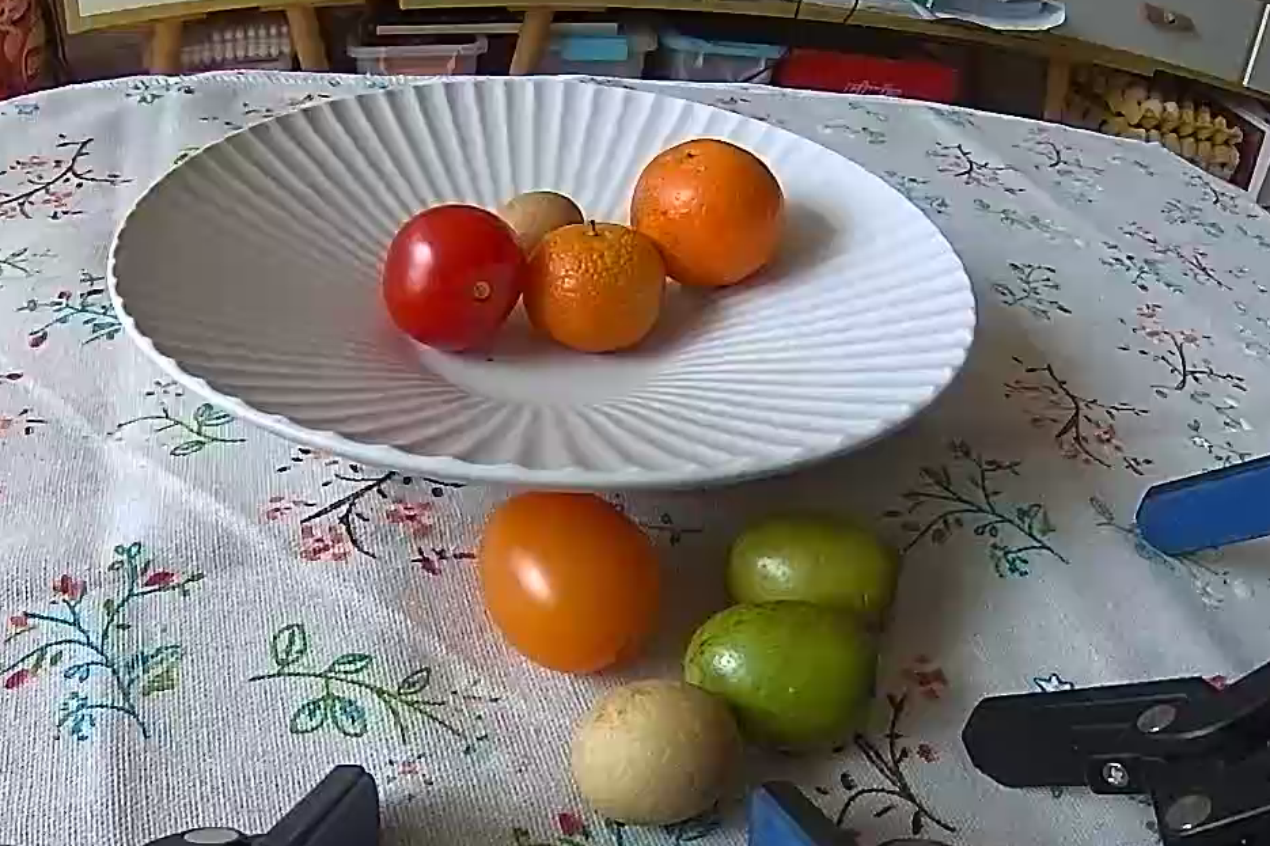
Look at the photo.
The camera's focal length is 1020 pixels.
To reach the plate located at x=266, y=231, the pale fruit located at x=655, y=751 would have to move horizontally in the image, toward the left.
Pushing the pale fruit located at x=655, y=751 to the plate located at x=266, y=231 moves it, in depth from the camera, farther
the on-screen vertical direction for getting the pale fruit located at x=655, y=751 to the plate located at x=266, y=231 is up
